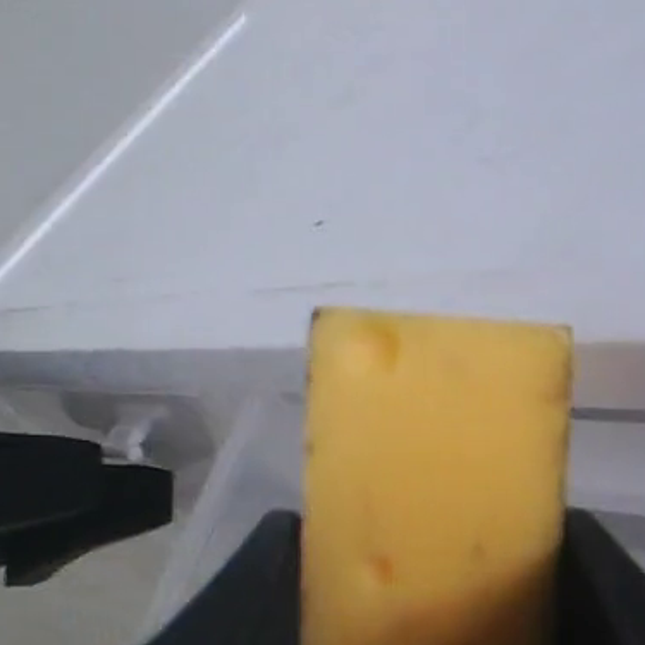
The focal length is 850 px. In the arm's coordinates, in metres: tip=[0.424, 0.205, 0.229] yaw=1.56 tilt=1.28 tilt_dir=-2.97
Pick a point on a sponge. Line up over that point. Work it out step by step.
Sponge: pixel (434, 487)
Going straight down, the gripper lands at: (429, 570)
Gap right in the image ≈ 0.012 m
Gap up in the image ≈ -0.005 m (measured parallel to the ground, though from here the point appears above the landing spot)
Image right, in the arm's axes = (cos(yaw), sin(yaw)) = (cos(1.56), sin(1.56)) = (0.011, 1.000)
Image up, in the arm's axes = (-sin(yaw), cos(yaw)) = (-1.000, 0.011)
Move = gap right × image right + gap up × image up = 0.012 × (0.011, 1.000) + (-0.005) × (-1.000, 0.011) = (0.005, 0.012) m
Goal = tip + move = (0.424, 0.205) + (0.005, 0.012) = (0.429, 0.217) m
Distance to move = √(0.005² + 0.012²) = 0.013 m
Lined up before moving (within 0.02 m)? 0.013 < 0.02, so yes
